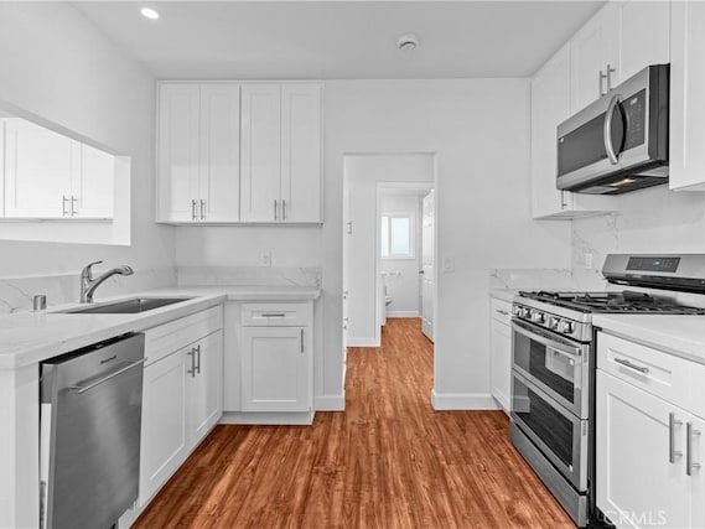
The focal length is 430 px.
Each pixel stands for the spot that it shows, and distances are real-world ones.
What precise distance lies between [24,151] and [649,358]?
3625 millimetres

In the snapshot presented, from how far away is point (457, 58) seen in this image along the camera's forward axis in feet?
9.75

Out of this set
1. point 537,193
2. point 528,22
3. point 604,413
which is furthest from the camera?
point 537,193

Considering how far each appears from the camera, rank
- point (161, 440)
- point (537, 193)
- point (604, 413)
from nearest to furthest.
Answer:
point (604, 413)
point (161, 440)
point (537, 193)

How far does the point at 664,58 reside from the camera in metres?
1.83

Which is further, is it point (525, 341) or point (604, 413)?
point (525, 341)

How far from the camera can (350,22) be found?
2527 mm

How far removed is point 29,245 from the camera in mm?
2187

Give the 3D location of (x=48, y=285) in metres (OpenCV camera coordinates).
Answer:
(-1.57, 0.11, 2.26)

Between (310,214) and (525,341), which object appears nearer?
(525,341)

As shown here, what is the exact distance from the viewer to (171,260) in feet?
11.7

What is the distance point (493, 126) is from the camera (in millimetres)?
3331

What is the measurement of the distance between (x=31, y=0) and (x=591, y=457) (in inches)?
134

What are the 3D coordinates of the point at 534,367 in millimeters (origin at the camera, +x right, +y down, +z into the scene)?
(1012, 570, 2327)

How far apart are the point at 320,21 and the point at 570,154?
167 centimetres

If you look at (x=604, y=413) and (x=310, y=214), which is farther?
(x=310, y=214)

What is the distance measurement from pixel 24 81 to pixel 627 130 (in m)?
2.86

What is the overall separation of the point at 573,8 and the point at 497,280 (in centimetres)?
186

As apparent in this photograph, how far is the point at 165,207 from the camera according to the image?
11.1ft

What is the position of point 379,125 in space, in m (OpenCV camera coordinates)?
(0.22, -1.10, 3.37)

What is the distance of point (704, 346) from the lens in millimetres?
1209

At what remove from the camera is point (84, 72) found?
254 centimetres

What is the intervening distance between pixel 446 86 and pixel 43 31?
2.59 m
